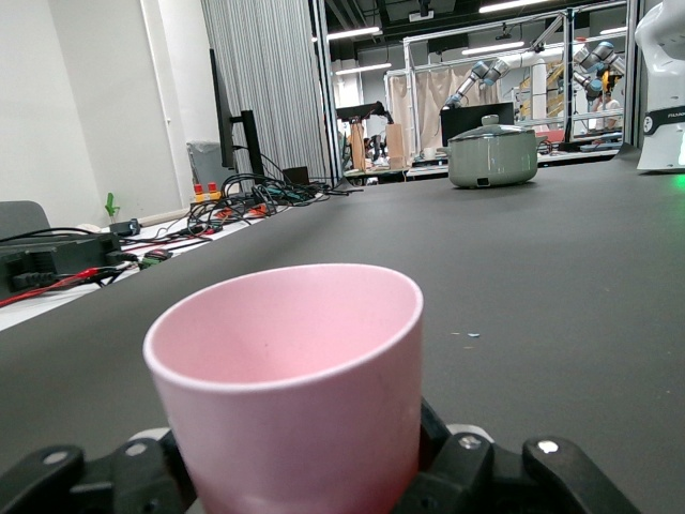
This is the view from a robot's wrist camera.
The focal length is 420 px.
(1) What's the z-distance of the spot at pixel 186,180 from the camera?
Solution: 2.64 meters
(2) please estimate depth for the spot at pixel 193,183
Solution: 2.64 meters
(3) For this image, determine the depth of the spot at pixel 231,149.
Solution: 1.39 meters
